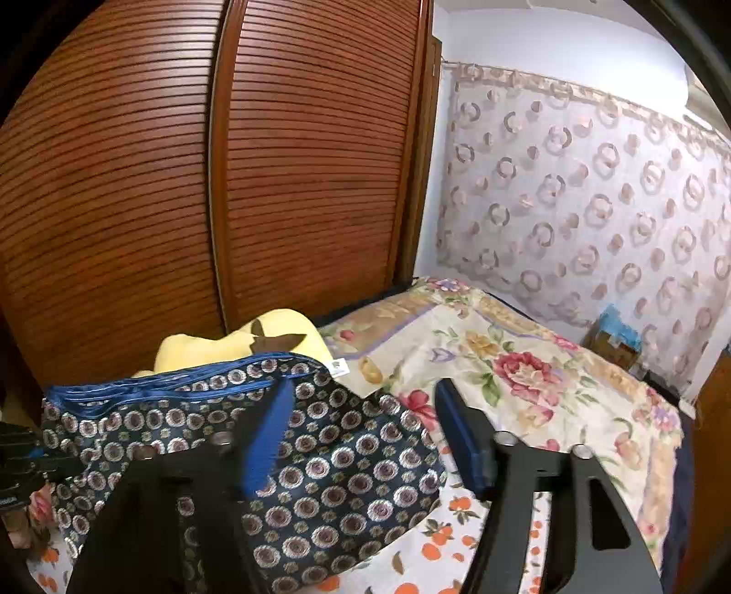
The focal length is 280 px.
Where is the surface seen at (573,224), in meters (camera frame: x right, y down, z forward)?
(0.997, -0.389, 1.074)

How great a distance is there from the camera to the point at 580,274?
3.701 feet

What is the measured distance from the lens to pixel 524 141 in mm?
1108

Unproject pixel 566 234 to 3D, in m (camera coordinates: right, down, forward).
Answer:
(0.982, -0.348, 1.123)

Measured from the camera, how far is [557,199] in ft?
3.613

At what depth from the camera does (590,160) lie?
0.890 m

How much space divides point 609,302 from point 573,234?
383 millimetres

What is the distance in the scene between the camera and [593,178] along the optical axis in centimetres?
91.9

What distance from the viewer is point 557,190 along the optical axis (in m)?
1.081

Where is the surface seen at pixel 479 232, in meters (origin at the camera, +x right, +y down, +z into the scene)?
(0.643, -0.407, 1.492)

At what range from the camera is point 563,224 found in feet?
3.682

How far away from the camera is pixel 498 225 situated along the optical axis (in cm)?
139.8

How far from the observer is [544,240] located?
1230 mm
